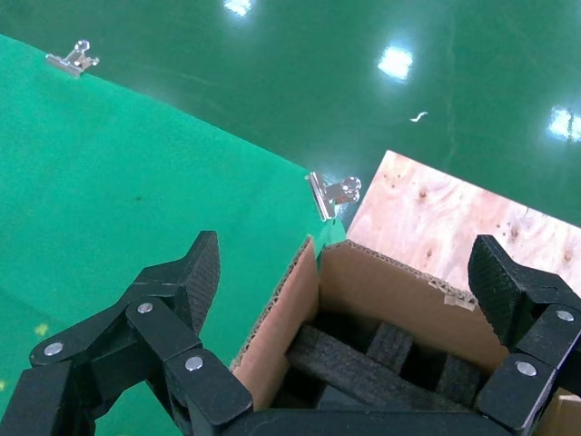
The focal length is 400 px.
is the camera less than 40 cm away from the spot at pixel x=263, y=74 No.
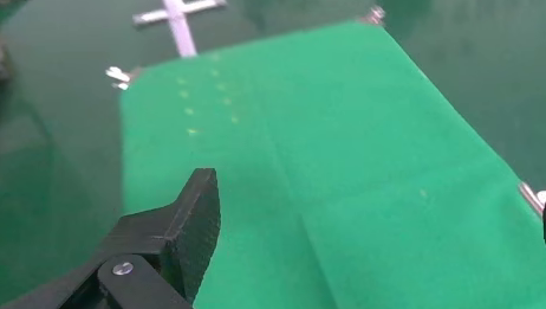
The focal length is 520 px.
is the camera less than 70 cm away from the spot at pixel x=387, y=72 No.
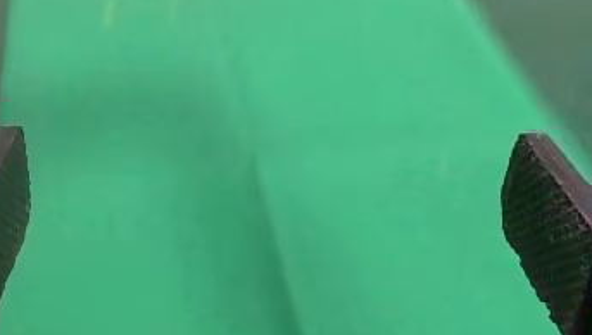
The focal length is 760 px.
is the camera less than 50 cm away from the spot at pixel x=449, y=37 No.
